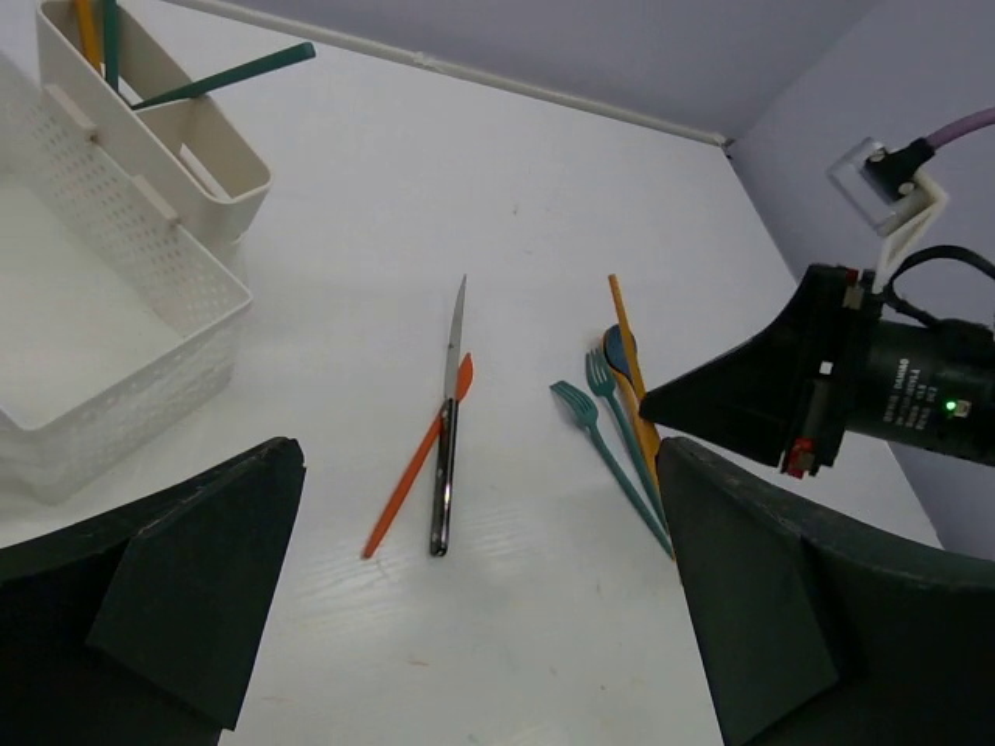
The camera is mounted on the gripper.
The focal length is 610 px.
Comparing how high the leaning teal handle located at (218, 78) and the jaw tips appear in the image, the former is higher.
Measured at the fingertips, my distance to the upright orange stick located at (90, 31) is 12.2 inches.
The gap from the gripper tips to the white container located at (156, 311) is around 12.8 inches.
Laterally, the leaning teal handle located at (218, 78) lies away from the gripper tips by 5.3 inches left.
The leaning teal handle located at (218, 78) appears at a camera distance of 11.8 inches.
